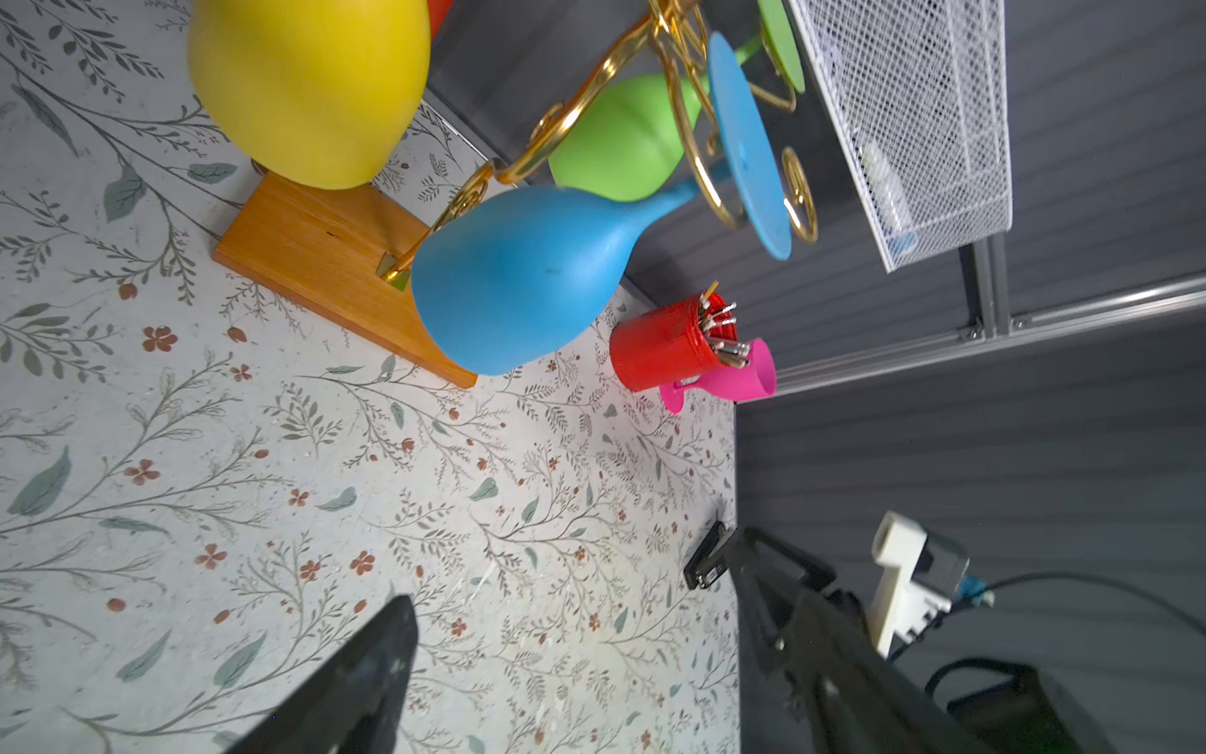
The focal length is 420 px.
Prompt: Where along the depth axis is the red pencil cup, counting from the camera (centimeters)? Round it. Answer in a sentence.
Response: It's about 57 centimeters away.

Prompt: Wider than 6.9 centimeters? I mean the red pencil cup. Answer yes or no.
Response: Yes.

